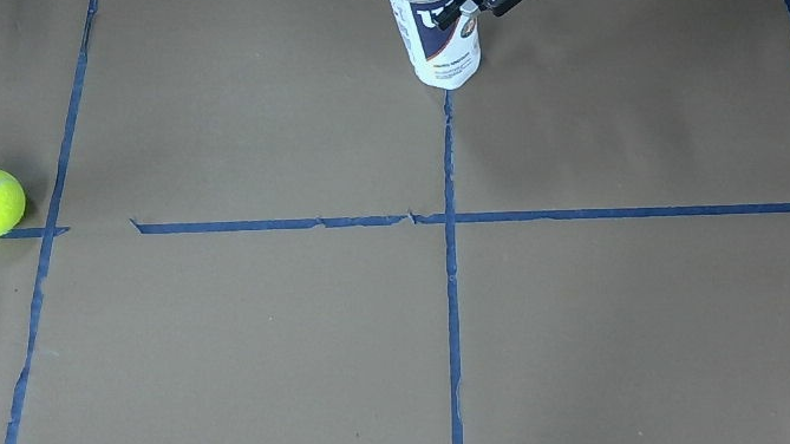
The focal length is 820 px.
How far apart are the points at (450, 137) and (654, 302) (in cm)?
27.1
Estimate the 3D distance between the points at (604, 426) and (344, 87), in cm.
43.7
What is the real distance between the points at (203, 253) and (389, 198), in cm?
18.9
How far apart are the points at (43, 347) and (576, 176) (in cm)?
53.9
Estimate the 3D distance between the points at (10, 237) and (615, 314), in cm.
60.1
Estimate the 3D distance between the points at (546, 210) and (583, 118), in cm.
11.3
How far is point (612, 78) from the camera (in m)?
0.915
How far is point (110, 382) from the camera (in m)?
0.756
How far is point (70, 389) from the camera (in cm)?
75.3
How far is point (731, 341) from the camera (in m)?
0.798
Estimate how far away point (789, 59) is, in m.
0.929
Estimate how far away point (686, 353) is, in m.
0.788
